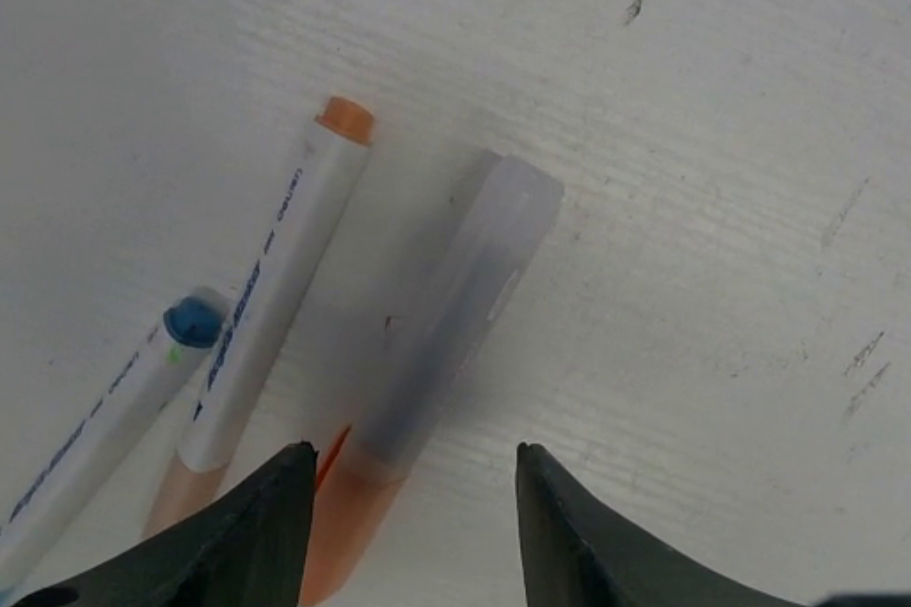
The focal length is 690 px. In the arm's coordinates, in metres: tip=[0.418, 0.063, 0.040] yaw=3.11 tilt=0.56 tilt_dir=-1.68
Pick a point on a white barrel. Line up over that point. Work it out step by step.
White barrel: at (277, 286)
Going straight down, the gripper lands at: (418, 416)
Offset right in the image ~ -0.032 m
Offset up in the image ~ 0.032 m
Image right, in the arm's axes = (cos(yaw), sin(yaw)) = (cos(3.11), sin(3.11)) = (-1.000, 0.032)
Image up, in the arm's axes = (-sin(yaw), cos(yaw)) = (-0.032, -1.000)
Move = offset right * image right + offset up * image up = -0.032 * (-1.000, 0.032) + 0.032 * (-0.032, -1.000) = (0.031, -0.033) m
Goal = tip + move = (0.418, 0.063) + (0.031, -0.033) = (0.449, 0.030) m
Length of the move = sqrt(0.031**2 + (-0.033)**2) = 0.045 m
Lined up before moving (within 0.02 m)? 0.045 >= 0.02, so no
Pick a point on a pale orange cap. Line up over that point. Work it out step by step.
Pale orange cap: at (182, 501)
Going straight down, the gripper lands at: (418, 416)
Offset right in the image ~ -0.058 m
Offset up in the image ~ -0.022 m
Image right, in the arm's axes = (cos(yaw), sin(yaw)) = (cos(3.11), sin(3.11)) = (-1.000, 0.032)
Image up, in the arm's axes = (-sin(yaw), cos(yaw)) = (-0.032, -1.000)
Move = offset right * image right + offset up * image up = -0.058 * (-1.000, 0.032) + (-0.022) * (-0.032, -1.000) = (0.059, 0.020) m
Goal = tip + move = (0.418, 0.063) + (0.059, 0.020) = (0.477, 0.083) m
Length of the move = sqrt(0.059**2 + 0.020**2) = 0.062 m
Lined up before moving (within 0.02 m)? 0.062 >= 0.02, so no
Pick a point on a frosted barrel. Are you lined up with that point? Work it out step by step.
Frosted barrel: at (450, 315)
Going straight down, the gripper lands at: (418, 416)
Offset right in the image ~ 0.007 m
Offset up in the image ~ 0.023 m
Image right, in the arm's axes = (cos(yaw), sin(yaw)) = (cos(3.11), sin(3.11)) = (-1.000, 0.032)
Image up, in the arm's axes = (-sin(yaw), cos(yaw)) = (-0.032, -1.000)
Move = offset right * image right + offset up * image up = 0.007 * (-1.000, 0.032) + 0.023 * (-0.032, -1.000) = (-0.008, -0.023) m
Goal = tip + move = (0.418, 0.063) + (-0.008, -0.023) = (0.410, 0.040) m
Length of the move = sqrt((-0.008)**2 + (-0.023)**2) = 0.024 m
Lined up (within 0.02 m)? 0.024 >= 0.02, so no
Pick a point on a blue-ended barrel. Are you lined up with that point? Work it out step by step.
Blue-ended barrel: at (194, 323)
Going straight down, the gripper lands at: (418, 416)
Offset right in the image ~ -0.051 m
Offset up in the image ~ 0.023 m
Image right, in the arm's axes = (cos(yaw), sin(yaw)) = (cos(3.11), sin(3.11)) = (-1.000, 0.032)
Image up, in the arm's axes = (-sin(yaw), cos(yaw)) = (-0.032, -1.000)
Move = offset right * image right + offset up * image up = -0.051 * (-1.000, 0.032) + 0.023 * (-0.032, -1.000) = (0.050, -0.025) m
Goal = tip + move = (0.418, 0.063) + (0.050, -0.025) = (0.468, 0.038) m
Length of the move = sqrt(0.050**2 + (-0.025)**2) = 0.056 m
Lined up (within 0.02 m)? 0.056 >= 0.02, so no
